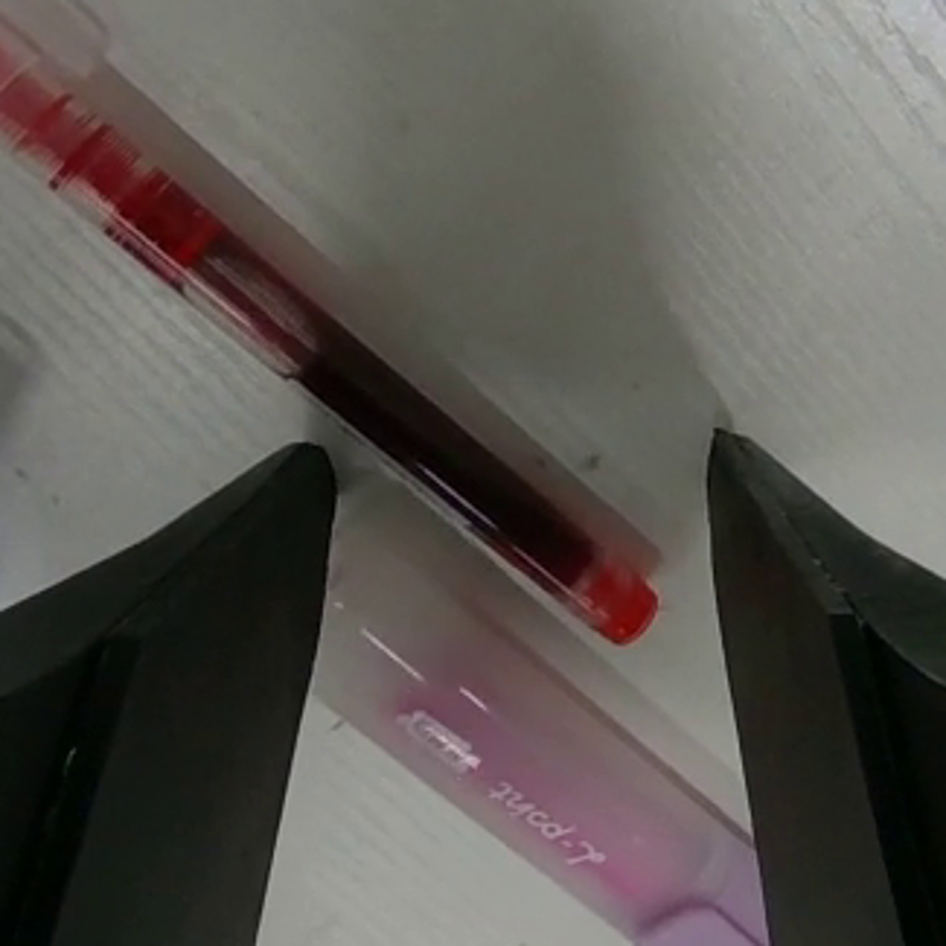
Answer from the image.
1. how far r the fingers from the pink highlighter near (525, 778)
about 49 mm
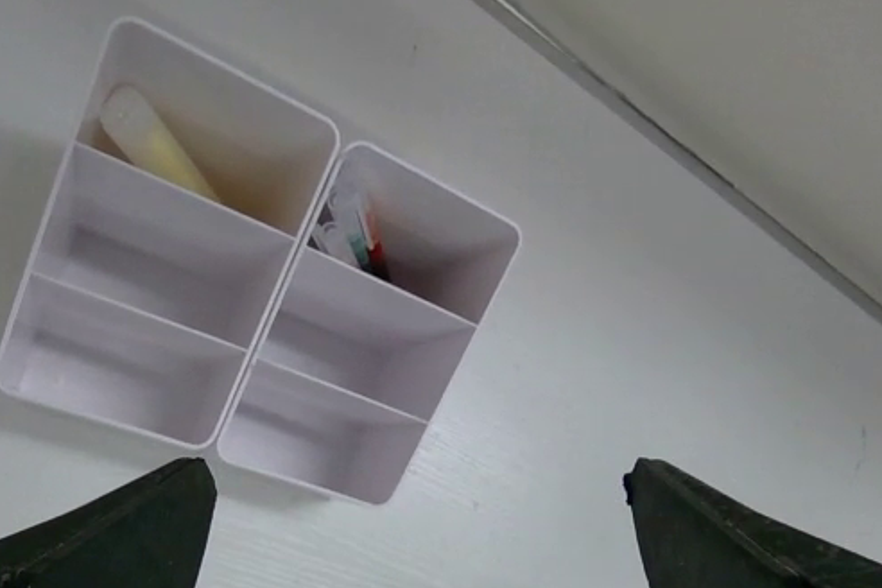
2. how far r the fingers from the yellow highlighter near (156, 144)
about 242 mm
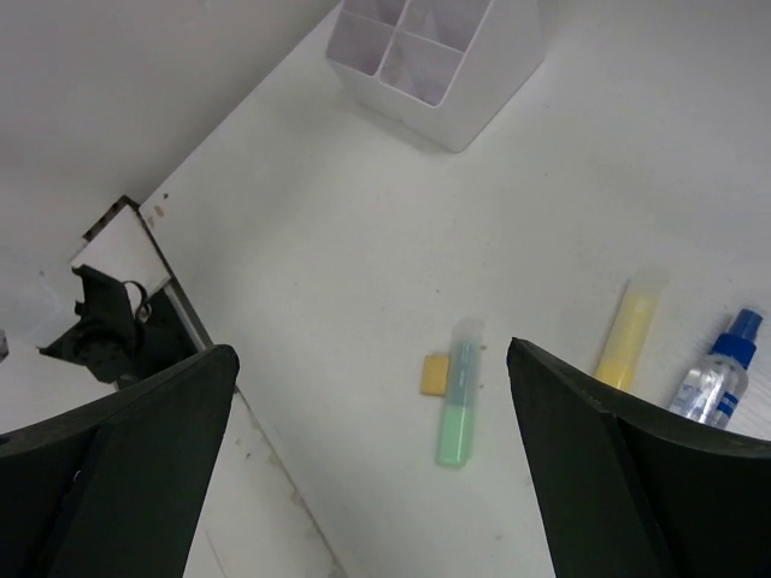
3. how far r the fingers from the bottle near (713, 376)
about 266 mm
